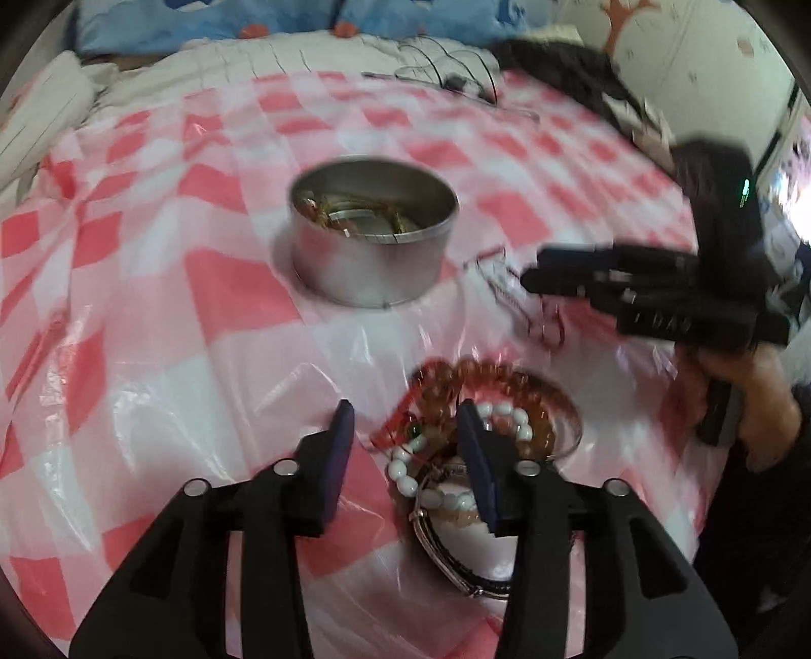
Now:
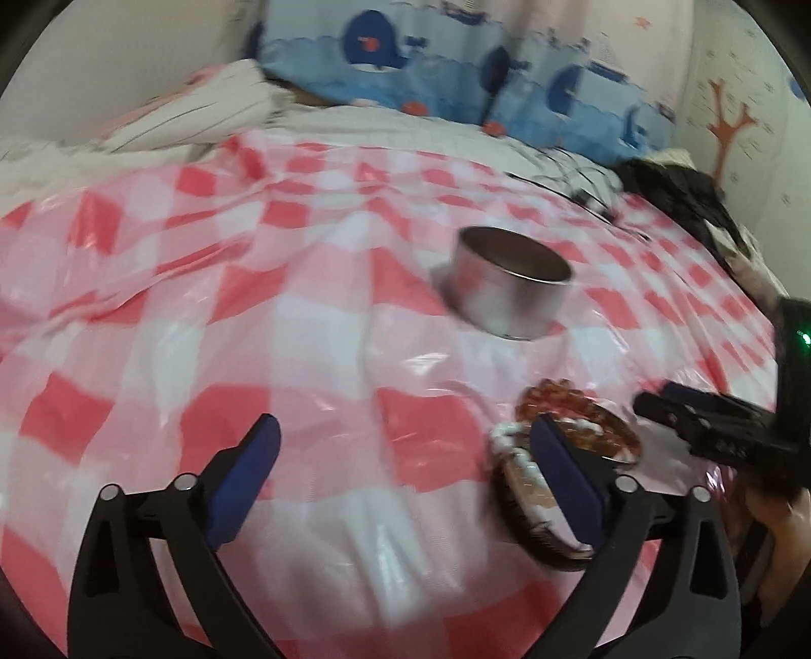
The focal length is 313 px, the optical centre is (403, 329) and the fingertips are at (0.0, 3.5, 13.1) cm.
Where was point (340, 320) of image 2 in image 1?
[174, 378]
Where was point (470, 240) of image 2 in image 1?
[303, 208]
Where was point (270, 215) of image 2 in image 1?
[81, 251]
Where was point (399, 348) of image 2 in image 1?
[249, 390]
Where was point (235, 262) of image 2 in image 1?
[62, 344]
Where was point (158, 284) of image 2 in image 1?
[16, 412]
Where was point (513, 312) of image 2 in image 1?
[386, 272]
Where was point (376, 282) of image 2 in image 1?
[199, 307]
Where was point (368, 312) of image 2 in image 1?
[202, 353]
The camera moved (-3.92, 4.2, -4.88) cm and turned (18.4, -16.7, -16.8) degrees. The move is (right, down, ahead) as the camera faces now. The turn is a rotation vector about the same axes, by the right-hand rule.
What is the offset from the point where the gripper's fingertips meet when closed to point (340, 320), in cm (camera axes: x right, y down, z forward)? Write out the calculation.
In image 1: (174, 378)
Lens distortion: large, but it has little effect on this depth
Corrected for the turn = (174, 378) rotated by (-18.4, 16.7, 16.8) degrees = (264, 419)
Shift in y = 419 - 320 = 99 px
Pixels from centre = 419 - 329 = 90 px
Depth = (focal length · move down - pixels from centre · move ahead) / shift = (313 · 4.2 - 90 · (-4.88)) / 99 = (1314.6 - (-439.2)) / 99 = 1753.8 / 99 = 17.7 cm
Right of the camera = (x - centre x) · depth / focal length = (340 - 403) · 17.7 / 313 = -3.6 cm
Down from the camera = (y - centre y) · depth / focal length = (320 - 329) · 17.7 / 313 = -0.5 cm
From the fingertips = (right, down, depth) - fingertips = (-3.6, -0.5, 17.7) - (0.0, 3.5, 13.1) = (-3.6, -4.0, 4.6) cm
Between the fingers? no
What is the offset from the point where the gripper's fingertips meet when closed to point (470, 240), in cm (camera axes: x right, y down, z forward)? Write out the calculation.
In image 1: (303, 208)
Lens distortion: too large to triangulate
Depth by eye ≈ 25.2 cm
Right of the camera ≈ 5.6 cm
Down from the camera ≈ -7.5 cm
From the fingertips = (right, down, depth) - fingertips = (5.6, -7.5, 25.2) - (0.0, 3.5, 13.1) = (5.6, -11.0, 12.1) cm
Between the fingers? no
